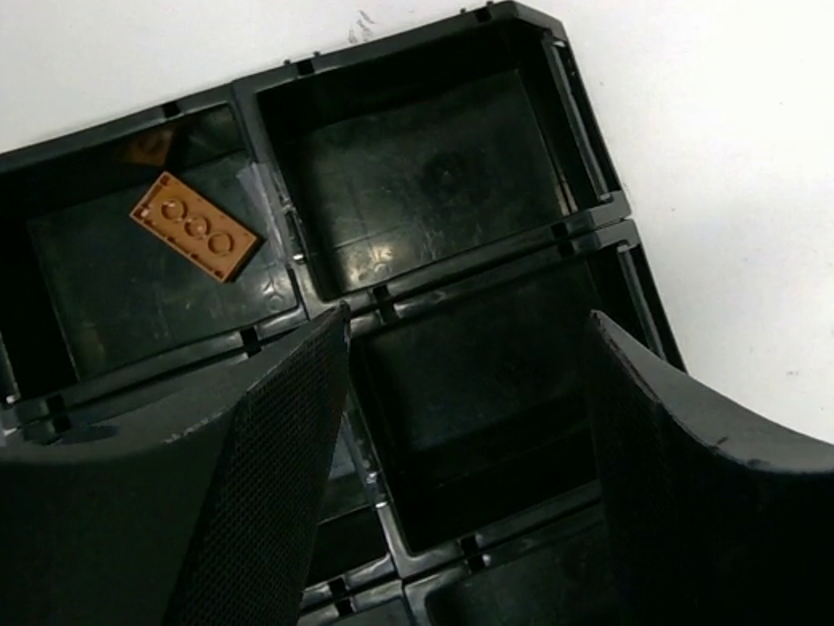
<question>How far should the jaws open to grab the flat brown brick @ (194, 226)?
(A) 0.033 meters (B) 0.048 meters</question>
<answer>A</answer>
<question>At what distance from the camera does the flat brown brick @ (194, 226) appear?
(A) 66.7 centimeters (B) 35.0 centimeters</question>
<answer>B</answer>
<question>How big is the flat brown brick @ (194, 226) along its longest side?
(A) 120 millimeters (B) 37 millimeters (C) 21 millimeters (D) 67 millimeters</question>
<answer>D</answer>
